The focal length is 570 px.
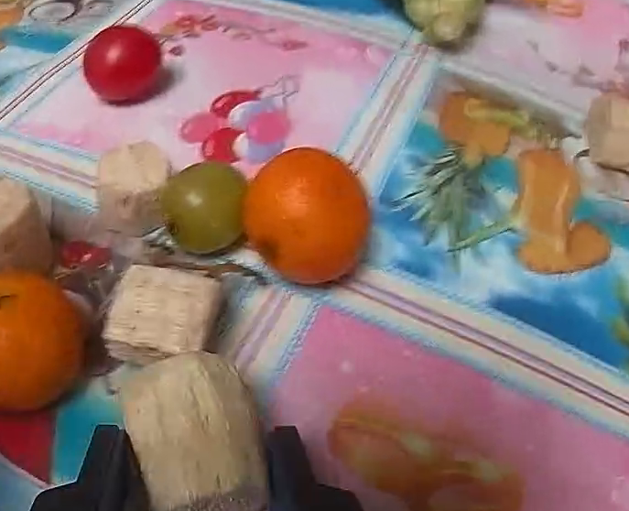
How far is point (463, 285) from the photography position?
0.540ft

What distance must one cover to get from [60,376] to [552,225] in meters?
0.163

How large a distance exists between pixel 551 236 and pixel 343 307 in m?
0.082

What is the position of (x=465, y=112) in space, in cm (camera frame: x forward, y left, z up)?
(22.3, -6.4, 5.9)

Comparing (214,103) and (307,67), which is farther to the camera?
(307,67)

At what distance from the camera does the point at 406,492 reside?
0.124 m

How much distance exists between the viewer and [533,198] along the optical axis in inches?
7.64

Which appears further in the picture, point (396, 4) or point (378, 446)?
point (396, 4)

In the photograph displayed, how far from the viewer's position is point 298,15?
26.3 cm

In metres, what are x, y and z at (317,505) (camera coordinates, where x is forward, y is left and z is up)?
(0.089, -0.002, -0.042)

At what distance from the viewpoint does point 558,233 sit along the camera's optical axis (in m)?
0.184

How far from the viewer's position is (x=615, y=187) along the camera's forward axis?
0.206 m

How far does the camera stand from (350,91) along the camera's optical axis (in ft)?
0.728

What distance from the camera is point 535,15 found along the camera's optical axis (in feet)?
0.953

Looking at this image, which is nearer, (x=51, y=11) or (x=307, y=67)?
(x=307, y=67)

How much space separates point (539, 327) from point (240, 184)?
97mm

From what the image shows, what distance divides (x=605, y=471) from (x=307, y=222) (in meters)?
0.106

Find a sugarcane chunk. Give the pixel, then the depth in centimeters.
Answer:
(194, 449), 10.1 centimeters
